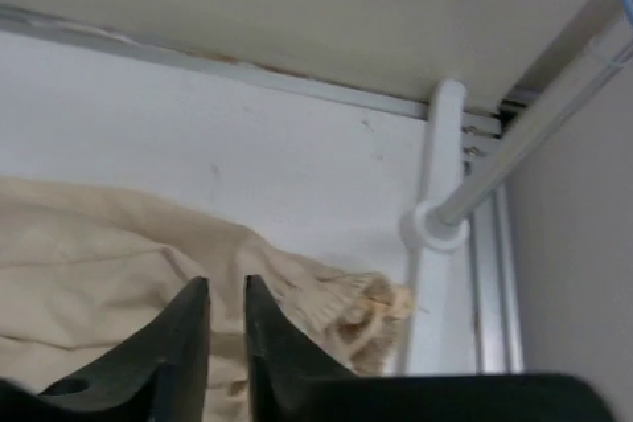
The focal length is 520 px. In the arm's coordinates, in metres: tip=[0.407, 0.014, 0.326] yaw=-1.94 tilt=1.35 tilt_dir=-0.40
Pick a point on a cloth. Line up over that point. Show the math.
Cloth: pixel (15, 279)
Where the gripper would land: (185, 418)
Offset right in the image ≈ -0.137 m
Offset up in the image ≈ 0.095 m
Image right, in the arm's axes = (cos(yaw), sin(yaw)) = (cos(-1.94), sin(-1.94)) = (-0.361, -0.933)
Image up, in the arm's axes = (-sin(yaw), cos(yaw)) = (0.933, -0.361)
Move = offset right × image right + offset up × image up = -0.137 × (-0.361, -0.933) + 0.095 × (0.933, -0.361) = (0.138, 0.094) m
New position = tip + move = (0.407, 0.014) + (0.138, 0.094) = (0.545, 0.108) m
Length of the move = √(0.138² + 0.094²) = 0.167 m
Lined up to begin with (within 0.02 m)? 0.167 ≥ 0.02, so no
